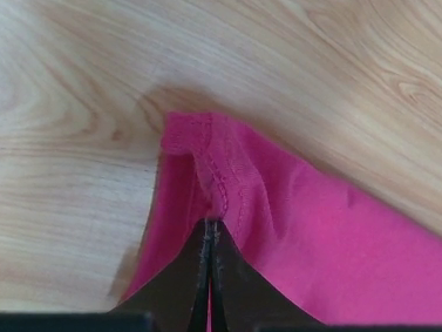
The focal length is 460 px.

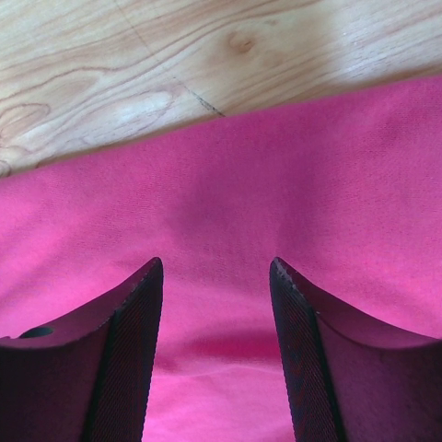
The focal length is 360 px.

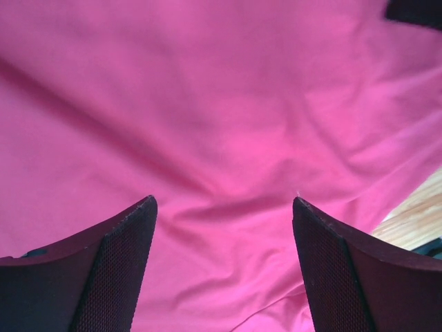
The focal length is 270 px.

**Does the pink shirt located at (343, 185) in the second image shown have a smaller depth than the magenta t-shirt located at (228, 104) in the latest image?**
yes

